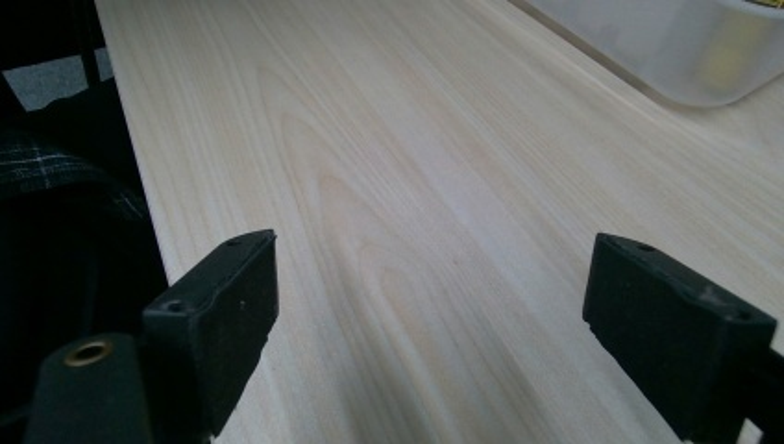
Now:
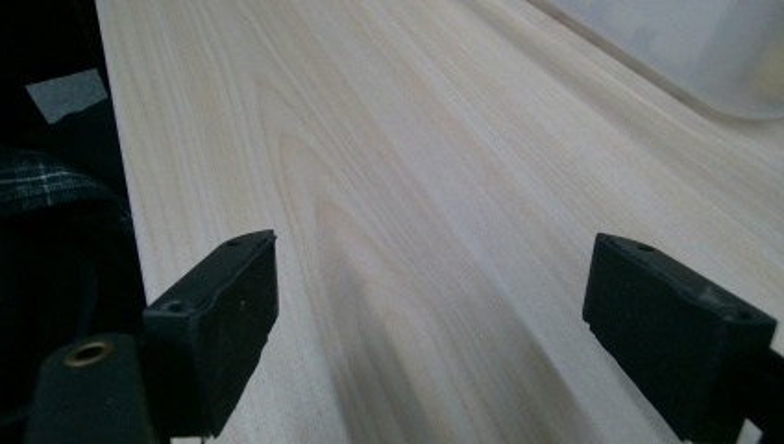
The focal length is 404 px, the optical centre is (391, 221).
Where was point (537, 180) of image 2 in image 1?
[516, 157]
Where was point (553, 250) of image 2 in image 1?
[532, 216]
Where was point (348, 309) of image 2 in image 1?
[352, 268]
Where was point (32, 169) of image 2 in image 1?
[27, 151]
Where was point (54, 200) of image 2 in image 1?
[52, 183]
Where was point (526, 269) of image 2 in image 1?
[508, 231]
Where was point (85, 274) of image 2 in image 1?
[86, 251]
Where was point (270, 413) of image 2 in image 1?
[286, 356]
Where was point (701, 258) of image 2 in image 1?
[655, 221]
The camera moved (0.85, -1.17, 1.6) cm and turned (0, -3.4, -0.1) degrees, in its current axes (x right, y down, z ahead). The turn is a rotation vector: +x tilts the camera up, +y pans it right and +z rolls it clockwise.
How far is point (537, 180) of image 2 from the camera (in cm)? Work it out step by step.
Match in image 1: (516, 157)
Lens distortion: small
Corrected for the turn = (516, 157) rotated by (0, 3.4, 0.1) degrees = (543, 156)
Disparity in y = 156 - 180 = -24 px
Pixels from centre = 156 - 221 = -65 px
Depth = (focal length * move down - pixels from centre * move ahead) / disparity = (404 * (-1.17) - (-65) * 1.6) / (-24) = (-472.68 - (-104)) / (-24) = -368.68 / (-24) = 15.4 cm
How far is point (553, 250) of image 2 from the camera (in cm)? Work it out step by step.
Match in image 1: (532, 216)
Lens distortion: small
Corrected for the turn = (532, 216) rotated by (0, 3.4, 0.1) degrees = (560, 216)
Disparity in y = 216 - 250 = -34 px
Pixels from centre = 216 - 221 = -5 px
Depth = (focal length * move down - pixels from centre * move ahead) / disparity = (404 * (-1.17) - (-5) * 1.6) / (-34) = (-472.68 - (-8)) / (-34) = -464.68 / (-34) = 13.7 cm
